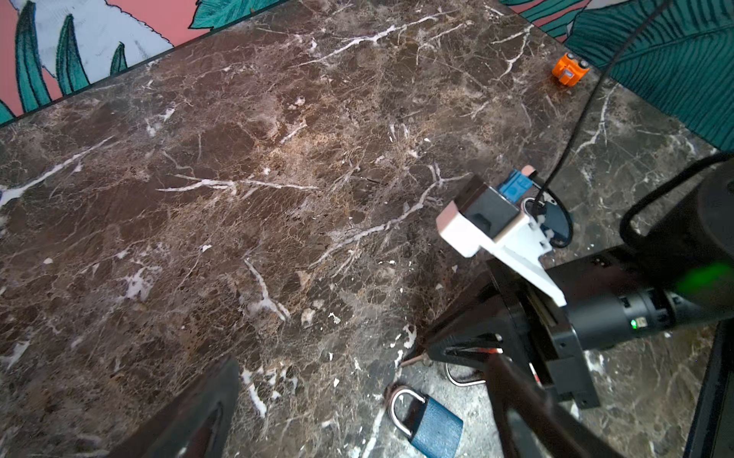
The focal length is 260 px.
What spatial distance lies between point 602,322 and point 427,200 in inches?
7.20

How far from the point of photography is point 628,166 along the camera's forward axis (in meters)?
0.370

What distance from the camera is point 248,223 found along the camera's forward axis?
27.5cm

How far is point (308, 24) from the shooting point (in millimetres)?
406

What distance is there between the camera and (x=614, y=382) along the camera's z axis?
0.256m

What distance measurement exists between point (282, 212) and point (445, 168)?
209 millimetres

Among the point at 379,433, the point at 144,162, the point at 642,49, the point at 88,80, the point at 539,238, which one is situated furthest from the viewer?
the point at 642,49

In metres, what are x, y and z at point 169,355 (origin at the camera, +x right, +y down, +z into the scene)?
(-0.164, 0.109, 0.222)

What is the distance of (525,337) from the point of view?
0.179m

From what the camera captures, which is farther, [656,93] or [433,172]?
[656,93]

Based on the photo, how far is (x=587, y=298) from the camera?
0.174 m

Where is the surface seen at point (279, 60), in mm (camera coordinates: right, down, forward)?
(-114, -214, 368)

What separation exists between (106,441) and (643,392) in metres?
0.481

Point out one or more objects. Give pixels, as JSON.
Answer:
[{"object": "metal key ring", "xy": [463, 378]}]

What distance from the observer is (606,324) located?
6.61 inches

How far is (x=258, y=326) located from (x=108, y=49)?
1.282ft

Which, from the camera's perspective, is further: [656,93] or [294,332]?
[656,93]

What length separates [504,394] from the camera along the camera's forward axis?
0.083 metres
